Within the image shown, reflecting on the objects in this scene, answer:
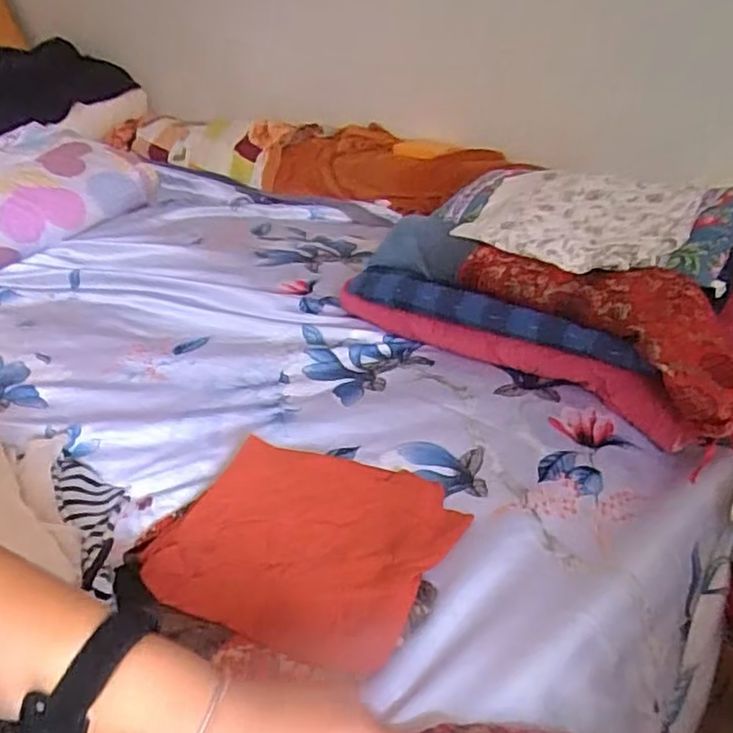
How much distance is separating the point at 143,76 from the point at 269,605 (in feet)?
5.31

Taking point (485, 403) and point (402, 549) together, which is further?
point (485, 403)

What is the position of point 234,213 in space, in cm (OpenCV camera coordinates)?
(-27.9, -32.2, 138.5)

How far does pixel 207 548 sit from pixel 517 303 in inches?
17.85

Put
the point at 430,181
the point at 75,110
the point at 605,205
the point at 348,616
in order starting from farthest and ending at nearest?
1. the point at 75,110
2. the point at 430,181
3. the point at 605,205
4. the point at 348,616

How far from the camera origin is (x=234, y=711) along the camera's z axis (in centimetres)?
33.3

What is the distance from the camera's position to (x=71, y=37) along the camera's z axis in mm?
1919

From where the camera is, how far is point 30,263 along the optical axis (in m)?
1.31

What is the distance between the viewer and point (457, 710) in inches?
19.64

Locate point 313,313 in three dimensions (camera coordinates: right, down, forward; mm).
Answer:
(-85, -85, 1050)

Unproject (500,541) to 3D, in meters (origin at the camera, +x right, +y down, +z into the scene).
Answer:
(0.126, 0.163, 0.616)

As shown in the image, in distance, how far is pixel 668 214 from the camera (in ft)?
2.65

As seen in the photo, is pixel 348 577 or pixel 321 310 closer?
pixel 348 577

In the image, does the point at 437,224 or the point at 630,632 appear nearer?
the point at 630,632

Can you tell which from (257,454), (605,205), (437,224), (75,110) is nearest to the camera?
(257,454)

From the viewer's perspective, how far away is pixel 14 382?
93.4cm

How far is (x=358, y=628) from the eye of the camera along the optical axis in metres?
0.54

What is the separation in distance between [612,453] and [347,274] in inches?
22.34

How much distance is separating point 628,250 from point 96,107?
151.5cm

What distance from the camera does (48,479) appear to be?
2.382 feet

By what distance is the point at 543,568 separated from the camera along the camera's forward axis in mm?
596

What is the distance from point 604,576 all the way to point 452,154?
937 mm

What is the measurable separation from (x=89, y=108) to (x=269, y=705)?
1.78 meters
